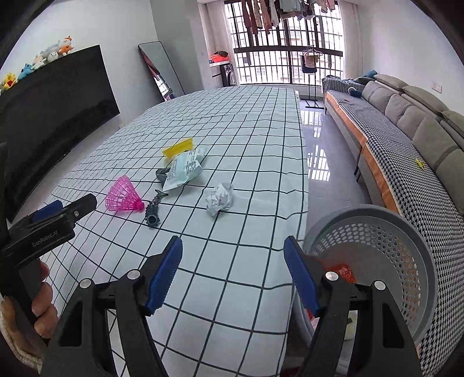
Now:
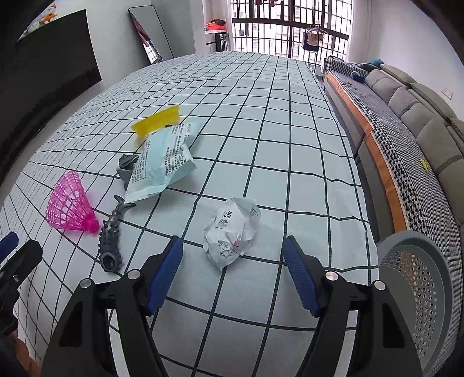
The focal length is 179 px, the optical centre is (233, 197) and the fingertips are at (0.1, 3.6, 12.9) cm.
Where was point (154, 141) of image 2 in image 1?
[179, 158]
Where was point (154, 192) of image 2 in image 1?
[180, 183]
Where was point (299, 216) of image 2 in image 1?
[260, 192]
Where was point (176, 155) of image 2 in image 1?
[192, 165]
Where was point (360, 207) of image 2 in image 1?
[303, 185]
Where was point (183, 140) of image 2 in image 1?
[195, 157]
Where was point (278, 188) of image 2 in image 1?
[250, 180]
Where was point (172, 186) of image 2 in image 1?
[190, 183]
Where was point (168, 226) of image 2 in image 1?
[187, 202]
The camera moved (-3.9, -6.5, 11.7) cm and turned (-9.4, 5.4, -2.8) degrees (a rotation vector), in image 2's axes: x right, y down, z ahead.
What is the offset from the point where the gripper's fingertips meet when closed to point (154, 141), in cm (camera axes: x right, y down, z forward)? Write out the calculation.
In image 1: (179, 158)
Lens distortion: too large to triangulate
Depth: about 15.4 cm
Right of the camera: about -7.6 cm
Down from the camera: about -5.5 cm
Offset = (right, down, depth) - fingertips = (-7.6, -5.5, 15.4) - (0.1, 3.6, 12.9) = (-7.7, -9.1, 2.5) cm
Between the fingers? no
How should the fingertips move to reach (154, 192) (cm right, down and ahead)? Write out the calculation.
In image 1: (180, 183)
Lens distortion: small
With the camera's turn undone = (180, 183) rotated by (9.4, -5.4, 2.8) degrees = (161, 149)
Disparity in y = 149 - 192 = -43 px
Pixels from centre = 149 - 197 = -48 px
Depth = (focal length * move down - pixels from centre * move ahead) / disparity = (179 * (-6.5) - (-48) * 11.7) / (-43) = (-1163.5 - (-561.6)) / (-43) = -601.9 / (-43) = 14.0 cm
Right of the camera: about -6.6 cm
Down from the camera: about -0.5 cm
Offset = (right, down, depth) - fingertips = (-6.6, -0.5, 14.0) - (0.1, 3.6, 12.9) = (-6.7, -4.1, 1.1) cm
Between the fingers? no
